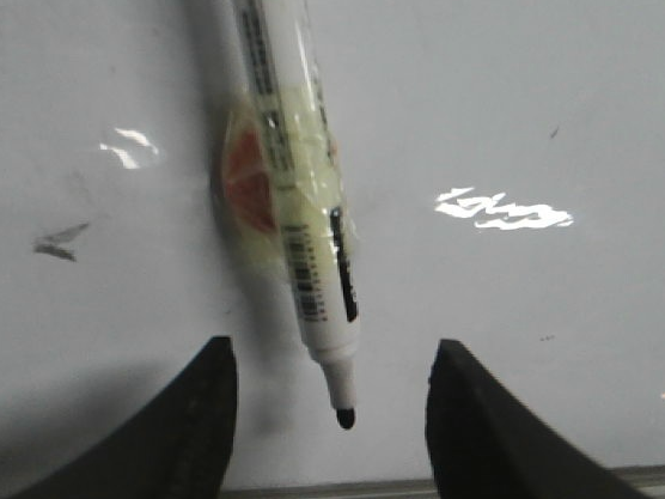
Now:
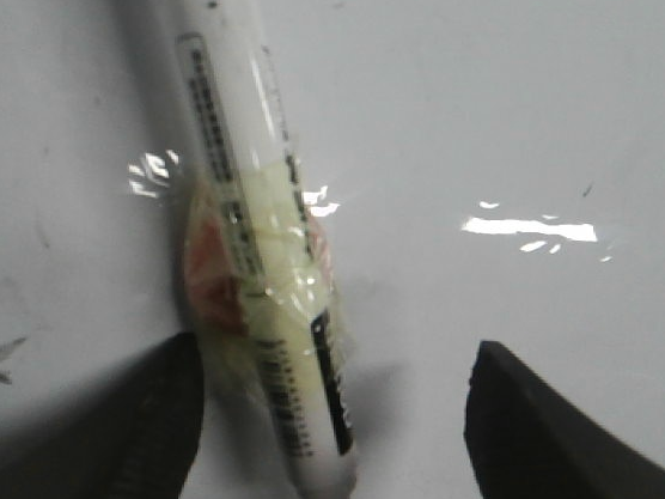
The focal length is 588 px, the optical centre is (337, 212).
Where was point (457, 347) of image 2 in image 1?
[437, 252]
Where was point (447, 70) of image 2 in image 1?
[438, 16]
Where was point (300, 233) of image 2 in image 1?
[324, 140]
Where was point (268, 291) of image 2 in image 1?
[297, 184]
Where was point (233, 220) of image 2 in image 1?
[272, 126]
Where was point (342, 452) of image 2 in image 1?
[350, 320]
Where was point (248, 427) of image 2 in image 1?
[267, 311]
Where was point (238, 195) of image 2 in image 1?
[277, 106]
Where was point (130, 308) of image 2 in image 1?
[179, 201]
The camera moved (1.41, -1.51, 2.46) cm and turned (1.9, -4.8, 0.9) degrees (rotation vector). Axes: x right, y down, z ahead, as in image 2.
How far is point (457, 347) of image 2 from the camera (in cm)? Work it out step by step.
Same point in image 1: (437, 252)
Lens distortion: small
Corrected for the turn = (437, 252) rotated by (-1.9, 4.8, -0.9) degrees = (490, 271)
Parallax in y = 271 − 347 = -76 px
Pixels from centre = 271 − 212 = 59 px
Depth = (focal length × move down − pixels from centre × move ahead) / parallax = (588 × (-1.51) − 59 × 2.46) / (-76) = (-887.88 − 145.14) / (-76) = -1033.02 / (-76) = 13.6 cm
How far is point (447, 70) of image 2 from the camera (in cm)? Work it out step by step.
Same point in image 1: (438, 16)
Lens distortion: small
Corrected for the turn = (438, 16) rotated by (-1.9, 4.8, -0.9) degrees = (485, 32)
Parallax in x = 485 − 447 = 38 px
Pixels from centre = 485 − 337 = 148 px
Depth = (focal length × move right − pixels from centre × move ahead) / parallax = (588 × 1.41 − 148 × 2.46) / 38 = (829.08 − 364.08) / 38 = 465 / 38 = 12.2 cm
